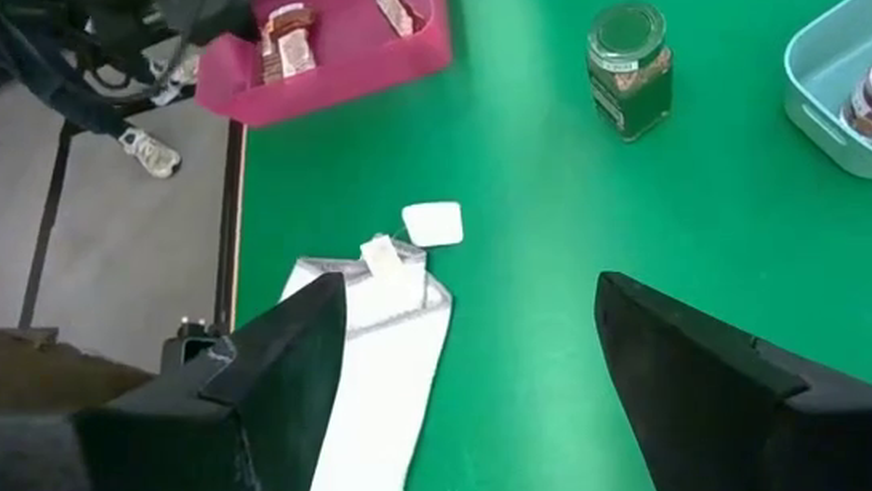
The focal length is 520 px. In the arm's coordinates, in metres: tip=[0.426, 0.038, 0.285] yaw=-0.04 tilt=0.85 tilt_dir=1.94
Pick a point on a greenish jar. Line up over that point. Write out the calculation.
Greenish jar: pixel (631, 71)
Going straight down, the gripper lands at: (622, 387)
Error right in the picture ≈ 0.038 m
Error up in the picture ≈ 0.176 m
Picture right, in the arm's axes = (cos(yaw), sin(yaw)) = (cos(-0.04), sin(-0.04)) = (0.999, -0.040)
Picture up, in the arm's axes = (-sin(yaw), cos(yaw)) = (0.040, 0.999)
Move = error right × picture right + error up × picture up = 0.038 × (0.999, -0.040) + 0.176 × (0.040, 0.999) = (0.045, 0.174) m
Goal = tip + move = (0.426, 0.038) + (0.045, 0.174) = (0.471, 0.212) m
Length of the move = √(0.045² + 0.174²) = 0.180 m
Lined up already (within 0.02 m)? 0.180 ≥ 0.02, so no
